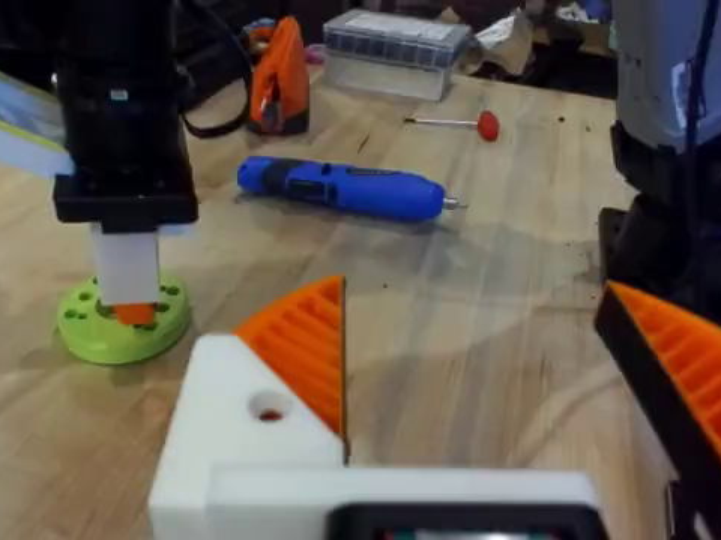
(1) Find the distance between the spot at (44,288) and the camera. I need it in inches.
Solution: 16.5
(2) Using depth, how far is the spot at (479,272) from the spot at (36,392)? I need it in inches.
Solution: 13.8
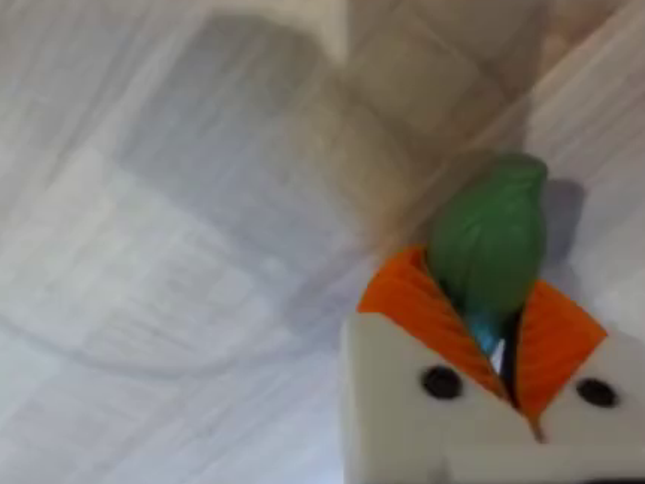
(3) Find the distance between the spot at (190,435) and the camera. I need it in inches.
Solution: 9.8
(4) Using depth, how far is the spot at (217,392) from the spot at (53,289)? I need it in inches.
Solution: 3.1
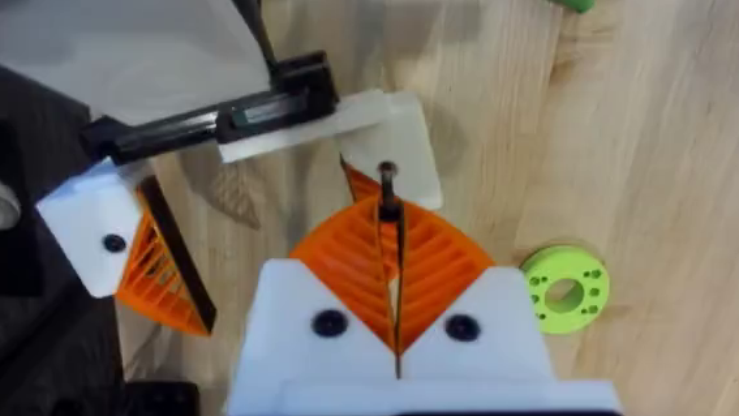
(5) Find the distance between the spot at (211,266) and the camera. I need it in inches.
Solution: 16.9
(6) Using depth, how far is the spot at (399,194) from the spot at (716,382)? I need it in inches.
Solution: 19.8
